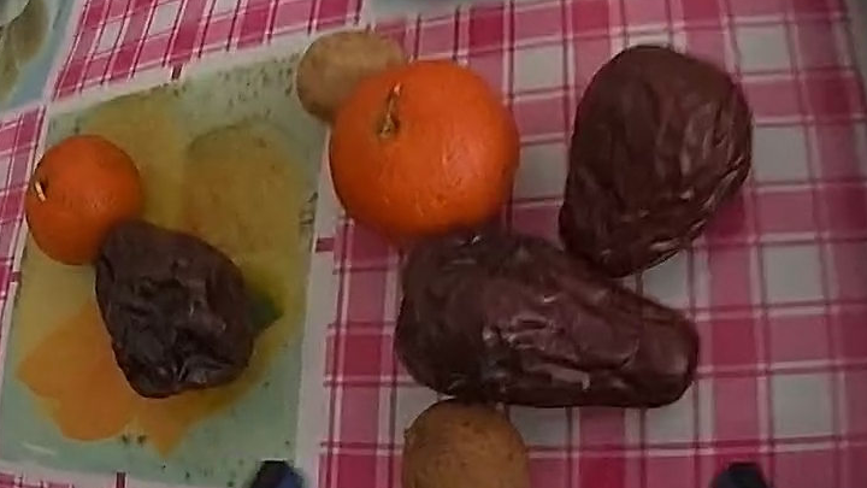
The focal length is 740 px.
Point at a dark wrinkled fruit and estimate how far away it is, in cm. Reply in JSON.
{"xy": [502, 317], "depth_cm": 12.2}
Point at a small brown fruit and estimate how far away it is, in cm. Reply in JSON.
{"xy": [461, 469], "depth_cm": 12.3}
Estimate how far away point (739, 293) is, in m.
0.14
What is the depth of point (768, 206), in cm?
14.4
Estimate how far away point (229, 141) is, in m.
0.19
